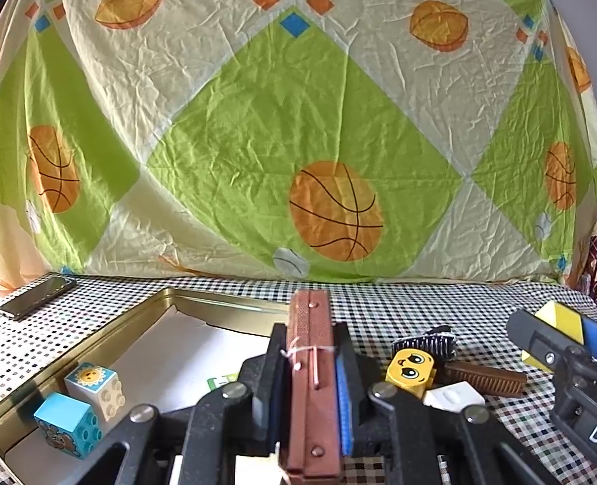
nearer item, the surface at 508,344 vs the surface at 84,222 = The surface at 508,344
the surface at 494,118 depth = 45 cm
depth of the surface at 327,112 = 43 cm
